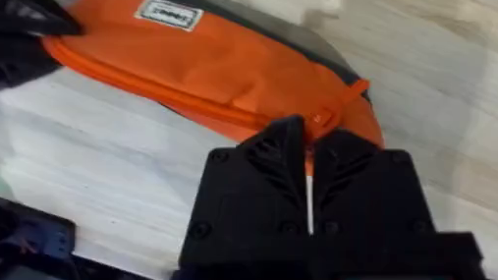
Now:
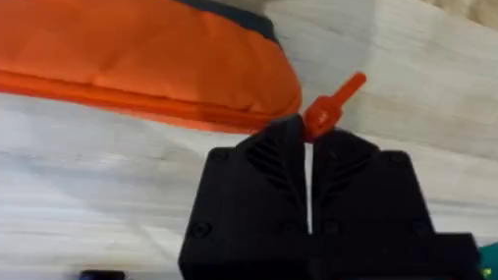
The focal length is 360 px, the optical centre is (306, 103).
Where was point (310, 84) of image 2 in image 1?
[410, 138]
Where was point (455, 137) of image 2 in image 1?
out of view
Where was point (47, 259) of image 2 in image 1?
[151, 252]
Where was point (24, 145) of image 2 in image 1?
[159, 151]
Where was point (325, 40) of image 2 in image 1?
[432, 99]
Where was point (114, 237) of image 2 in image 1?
hidden
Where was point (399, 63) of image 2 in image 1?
out of view
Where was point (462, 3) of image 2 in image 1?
out of view
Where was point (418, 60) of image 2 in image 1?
out of view
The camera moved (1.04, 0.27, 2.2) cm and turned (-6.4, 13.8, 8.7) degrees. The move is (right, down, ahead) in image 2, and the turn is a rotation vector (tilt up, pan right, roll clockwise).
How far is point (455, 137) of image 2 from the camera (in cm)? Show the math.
Match in image 1: out of view, so can't triangulate
Depth ≈ 38.1 cm
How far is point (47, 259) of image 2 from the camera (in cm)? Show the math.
Match in image 1: (151, 252)
Lens distortion: small
Without the rotation = (151, 252) rotated by (6.4, -13.8, -8.7) degrees = (70, 254)
Disparity in x = 70 - 47 = 23 px
Pixels from centre = 70 - 306 = -236 px
Depth = (focal length * move right - pixels from centre * move ahead) / disparity = (360 * 1.04 - (-236) * 2.2) / 23 = (374.4 - (-519.2)) / 23 = 893.6 / 23 = 38.9 cm
